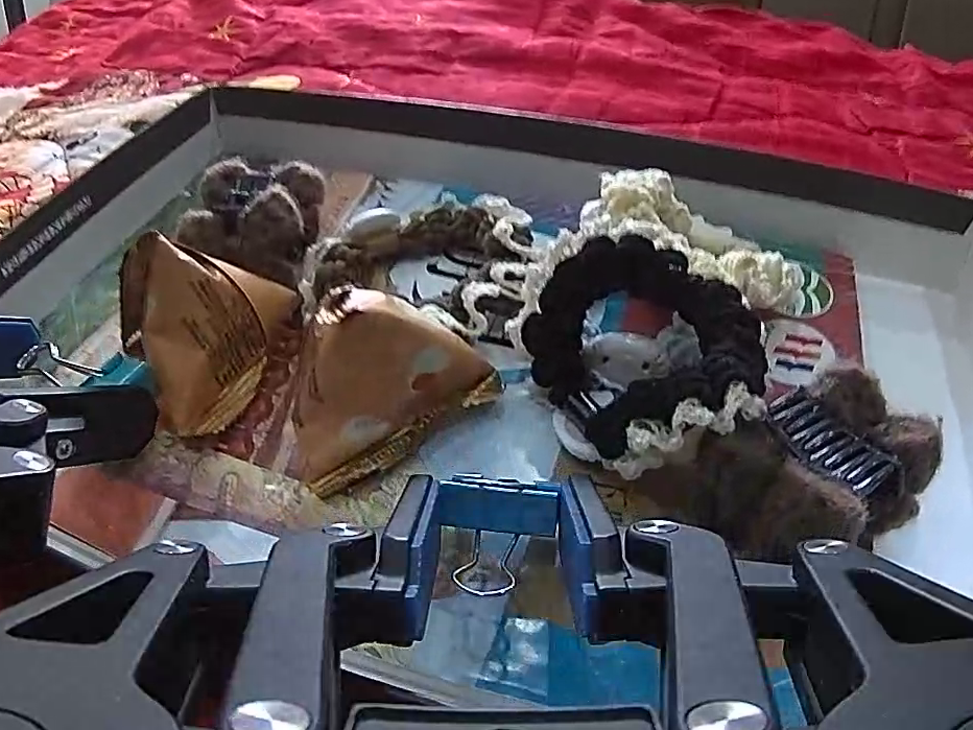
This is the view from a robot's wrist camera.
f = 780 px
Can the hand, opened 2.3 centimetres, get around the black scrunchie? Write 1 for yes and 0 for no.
0

